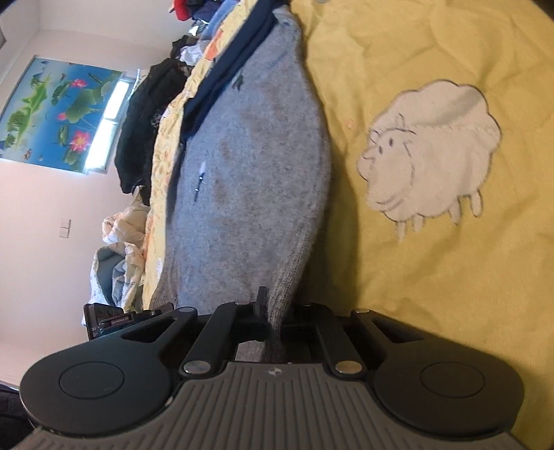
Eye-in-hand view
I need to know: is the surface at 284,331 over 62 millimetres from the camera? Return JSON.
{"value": true}

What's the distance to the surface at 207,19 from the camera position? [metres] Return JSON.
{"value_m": 1.248}

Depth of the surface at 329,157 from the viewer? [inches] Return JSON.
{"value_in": 5.5}

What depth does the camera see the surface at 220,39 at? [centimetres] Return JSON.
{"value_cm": 53.3}

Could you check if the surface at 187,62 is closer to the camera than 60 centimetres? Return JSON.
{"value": false}

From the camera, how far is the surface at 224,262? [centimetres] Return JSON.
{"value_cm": 23.6}

